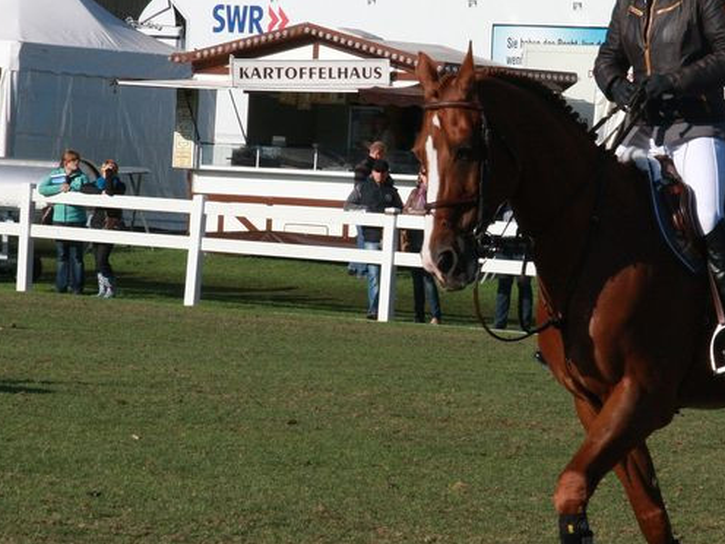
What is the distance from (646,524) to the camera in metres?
13.3

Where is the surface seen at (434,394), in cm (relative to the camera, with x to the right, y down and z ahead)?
(58, 97, 2849)

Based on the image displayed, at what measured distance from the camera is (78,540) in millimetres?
16104

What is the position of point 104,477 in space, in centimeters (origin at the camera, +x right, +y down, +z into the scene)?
(-140, 111, 1941)

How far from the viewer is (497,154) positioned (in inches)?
506

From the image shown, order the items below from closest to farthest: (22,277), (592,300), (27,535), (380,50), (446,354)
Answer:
(592,300) < (27,535) < (446,354) < (22,277) < (380,50)

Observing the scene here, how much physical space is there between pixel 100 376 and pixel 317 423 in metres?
4.32

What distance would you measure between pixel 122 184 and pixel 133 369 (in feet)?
65.0

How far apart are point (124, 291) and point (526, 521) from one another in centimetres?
3164

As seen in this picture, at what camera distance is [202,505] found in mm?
18074

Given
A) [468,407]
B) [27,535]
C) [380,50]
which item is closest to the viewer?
[27,535]

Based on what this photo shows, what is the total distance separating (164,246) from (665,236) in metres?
31.7

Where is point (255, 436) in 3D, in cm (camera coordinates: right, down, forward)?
(-69, 106, 2304)

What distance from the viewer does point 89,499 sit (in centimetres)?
1809

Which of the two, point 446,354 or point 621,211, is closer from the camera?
point 621,211

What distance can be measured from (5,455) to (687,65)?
7513 millimetres

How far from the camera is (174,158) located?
65315 millimetres

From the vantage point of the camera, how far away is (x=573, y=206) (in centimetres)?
1315

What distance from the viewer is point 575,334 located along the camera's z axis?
13000 mm

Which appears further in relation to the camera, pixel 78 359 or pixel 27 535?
pixel 78 359

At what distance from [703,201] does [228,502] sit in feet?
17.4

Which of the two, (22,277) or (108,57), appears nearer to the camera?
(22,277)

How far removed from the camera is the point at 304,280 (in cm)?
5581
